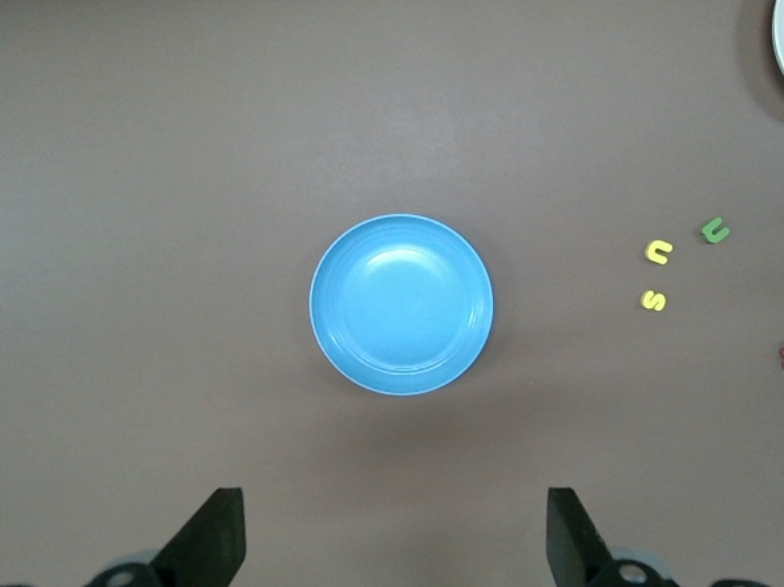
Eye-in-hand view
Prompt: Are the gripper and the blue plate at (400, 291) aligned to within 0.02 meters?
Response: no

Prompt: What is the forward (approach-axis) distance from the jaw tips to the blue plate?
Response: 0.412 meters

